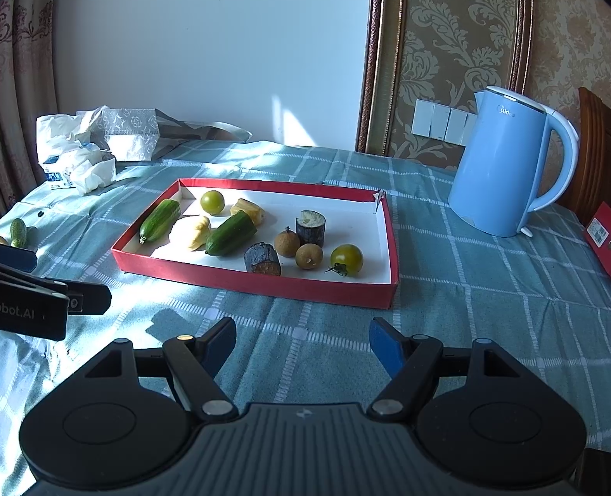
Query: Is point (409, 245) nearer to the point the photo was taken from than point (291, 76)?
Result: yes
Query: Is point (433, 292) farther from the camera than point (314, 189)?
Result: no
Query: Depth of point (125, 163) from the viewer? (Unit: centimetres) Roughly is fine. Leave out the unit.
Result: 51
